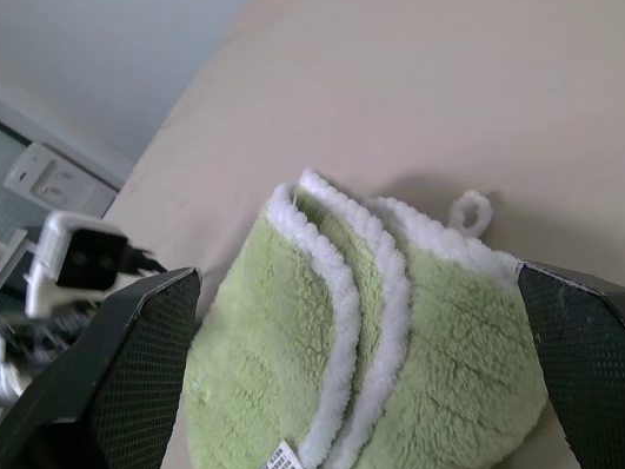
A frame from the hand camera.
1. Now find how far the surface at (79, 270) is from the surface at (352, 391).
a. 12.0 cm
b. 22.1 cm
b
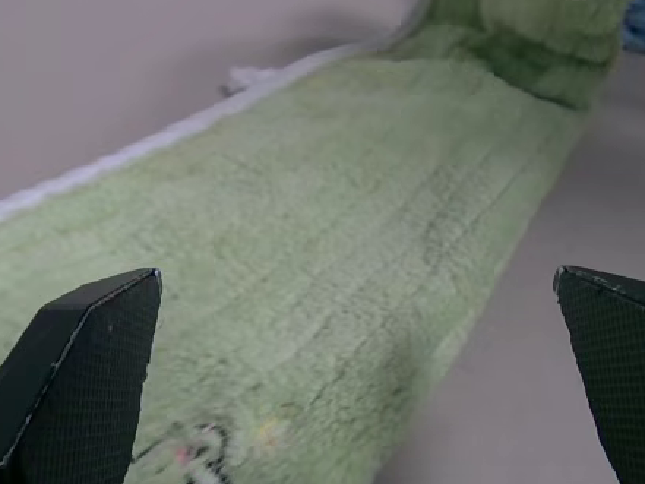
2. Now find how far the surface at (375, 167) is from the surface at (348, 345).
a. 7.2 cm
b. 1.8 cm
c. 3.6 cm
a
